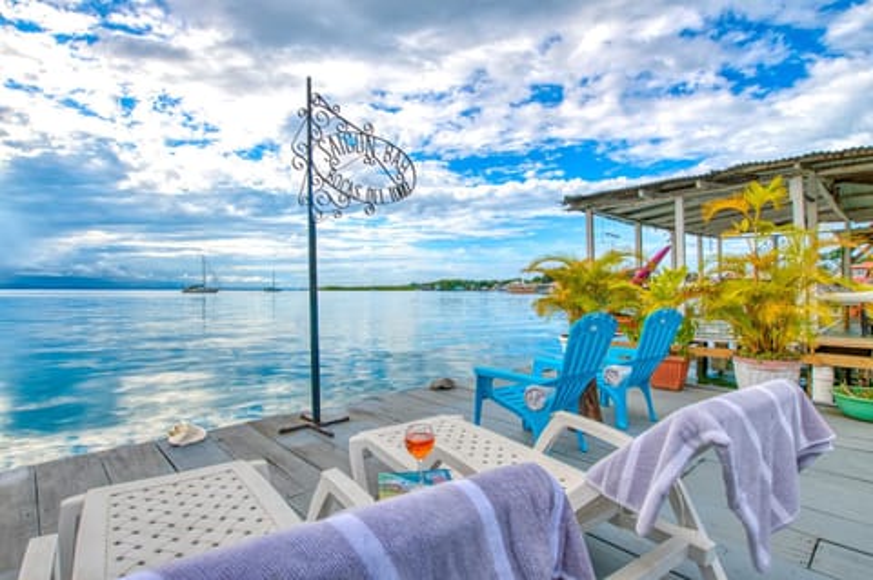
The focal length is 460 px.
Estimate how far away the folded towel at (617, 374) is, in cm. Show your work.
Edges: (602, 370), (632, 370)
Actual size ≈ 22.7 cm
Apparent size = 632 - 602 = 30 px
Distance = focal length * actual size / apparent size = 460 * 22.7 / 30 = 348.1 cm
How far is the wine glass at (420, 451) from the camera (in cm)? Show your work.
Edges: (406, 430), (424, 481)
Actual size ≈ 17.5 cm
Apparent size = sqrt((424 - 406)^2 + (481 - 430)^2) = 54 px
Distance = focal length * actual size / apparent size = 460 * 17.5 / 54 = 149.1 cm
